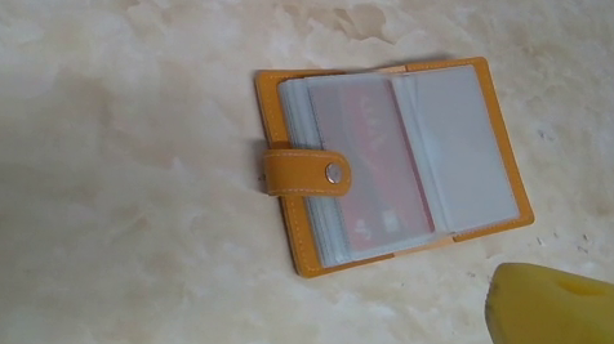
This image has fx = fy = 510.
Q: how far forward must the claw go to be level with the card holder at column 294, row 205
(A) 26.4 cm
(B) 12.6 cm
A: B
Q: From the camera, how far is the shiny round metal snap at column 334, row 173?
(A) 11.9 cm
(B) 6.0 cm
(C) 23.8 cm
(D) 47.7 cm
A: C
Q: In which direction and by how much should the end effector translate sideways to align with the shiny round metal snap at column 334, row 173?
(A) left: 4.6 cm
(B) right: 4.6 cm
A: B
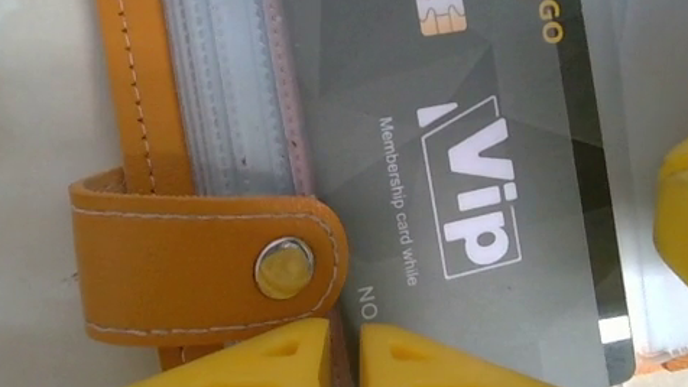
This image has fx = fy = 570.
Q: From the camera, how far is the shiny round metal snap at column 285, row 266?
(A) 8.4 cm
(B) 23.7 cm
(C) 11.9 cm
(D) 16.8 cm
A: A
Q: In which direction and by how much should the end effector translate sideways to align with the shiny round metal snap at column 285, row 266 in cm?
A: left: 0.9 cm
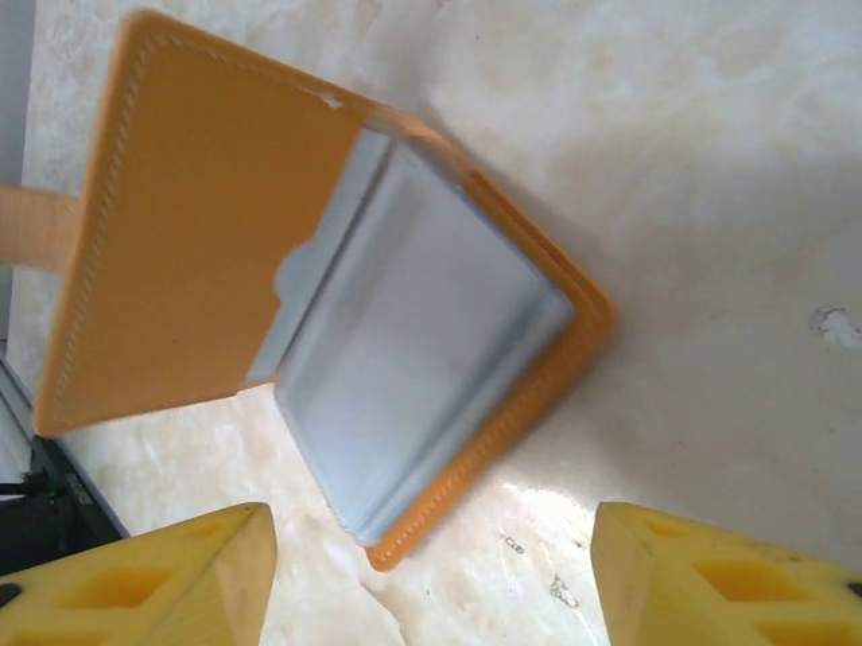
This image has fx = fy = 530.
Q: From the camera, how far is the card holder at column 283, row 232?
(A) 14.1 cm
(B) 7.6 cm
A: A
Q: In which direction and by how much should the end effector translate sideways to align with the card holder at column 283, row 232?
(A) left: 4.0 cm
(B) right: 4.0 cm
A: A
